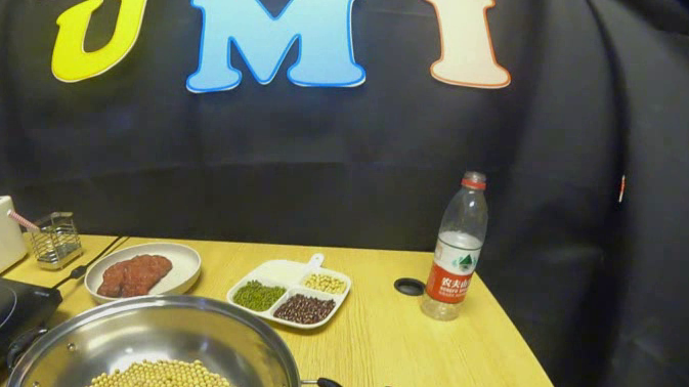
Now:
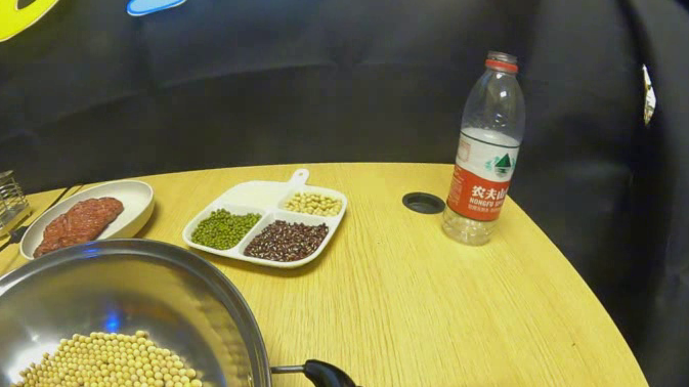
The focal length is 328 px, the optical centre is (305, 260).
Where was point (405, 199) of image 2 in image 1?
[396, 283]
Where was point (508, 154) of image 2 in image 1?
[470, 254]
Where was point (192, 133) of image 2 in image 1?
[232, 209]
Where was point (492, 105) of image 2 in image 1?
[464, 214]
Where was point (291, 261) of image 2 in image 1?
[307, 324]
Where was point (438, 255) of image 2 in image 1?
[414, 326]
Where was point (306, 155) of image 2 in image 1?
[323, 239]
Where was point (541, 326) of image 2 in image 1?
[483, 377]
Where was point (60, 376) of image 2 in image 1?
[130, 385]
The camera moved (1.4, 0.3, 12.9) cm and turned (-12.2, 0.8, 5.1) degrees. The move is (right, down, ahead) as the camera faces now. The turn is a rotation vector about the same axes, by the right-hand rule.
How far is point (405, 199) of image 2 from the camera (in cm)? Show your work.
Same point in image 1: (396, 283)
Lens distortion: too large to triangulate
Depth by eye ≈ 41.9 cm
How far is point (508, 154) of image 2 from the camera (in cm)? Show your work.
Same point in image 1: (470, 254)
Lens distortion: too large to triangulate
Depth by eye ≈ 25.0 cm
